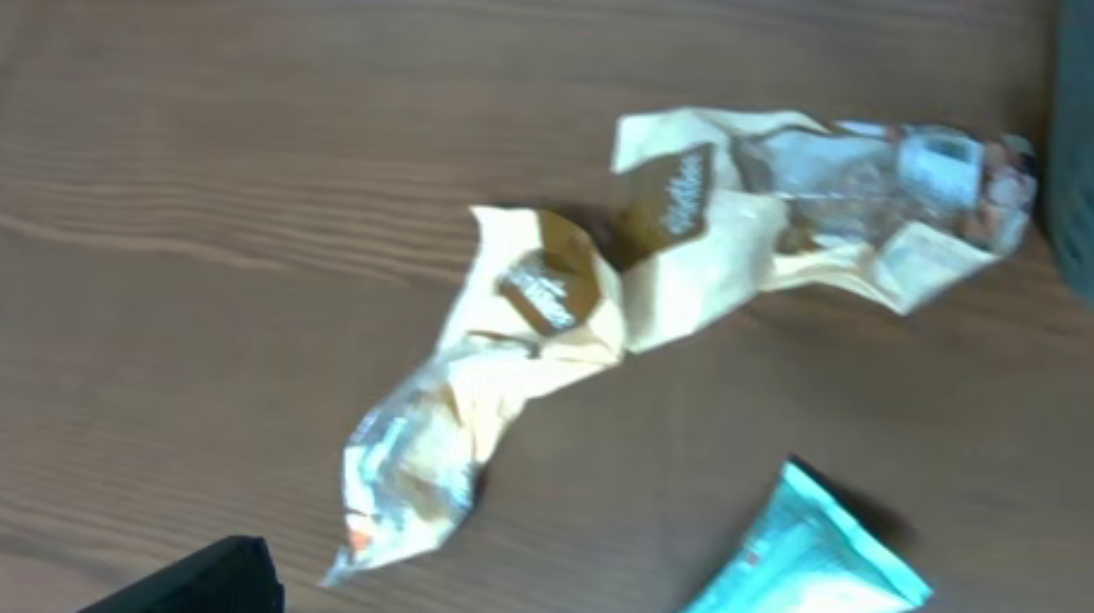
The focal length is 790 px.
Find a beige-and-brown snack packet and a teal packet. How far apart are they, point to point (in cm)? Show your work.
Beige-and-brown snack packet: pixel (532, 334), depth ≈ 39.0 cm
Teal packet: pixel (812, 580), depth ≈ 33.6 cm
Gap across the image ≈ 16.5 cm
Depth gap = 39.0 − 33.6 = 5.4 cm
Straight-line distance = √(gap across the image² + depth gap²) = √(16.5² + 5.4²) = 17.4 cm
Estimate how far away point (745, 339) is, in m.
0.418
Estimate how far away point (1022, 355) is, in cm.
39.1
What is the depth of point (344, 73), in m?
0.527
